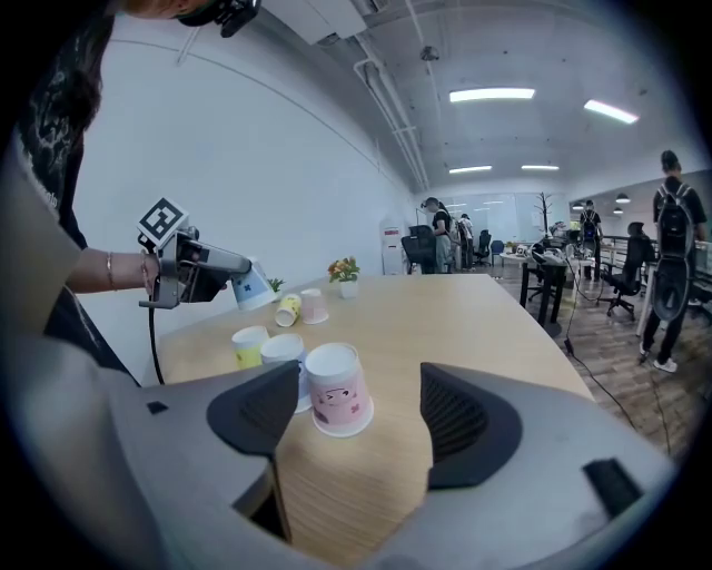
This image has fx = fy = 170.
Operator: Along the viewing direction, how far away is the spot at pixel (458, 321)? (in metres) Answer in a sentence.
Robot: The photo places the spot at pixel (458, 321) at a depth of 0.352 m.
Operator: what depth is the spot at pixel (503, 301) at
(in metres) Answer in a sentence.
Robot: Measured from the camera, the spot at pixel (503, 301) is 0.407 m away.
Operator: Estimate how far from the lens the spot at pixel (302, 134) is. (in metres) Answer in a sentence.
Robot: The estimated depth of the spot at pixel (302, 134) from the camera is 1.032 m.
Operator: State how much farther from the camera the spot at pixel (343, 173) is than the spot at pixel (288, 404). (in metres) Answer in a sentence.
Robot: How much farther the spot at pixel (343, 173) is than the spot at pixel (288, 404) from the camera: 1.482 m.
